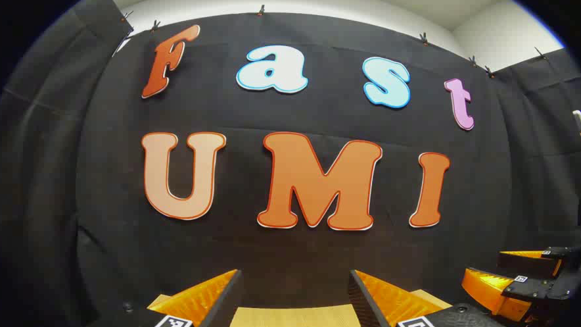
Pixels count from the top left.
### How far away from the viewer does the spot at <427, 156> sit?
About 0.679 meters

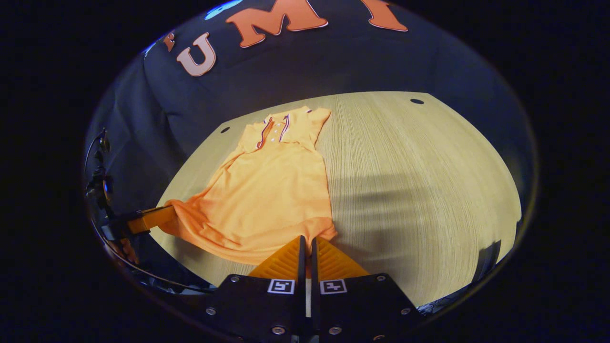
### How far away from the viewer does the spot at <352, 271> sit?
About 0.082 meters

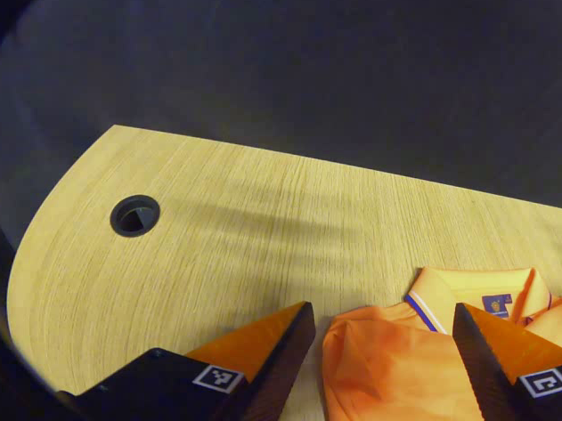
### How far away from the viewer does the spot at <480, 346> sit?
About 0.083 meters

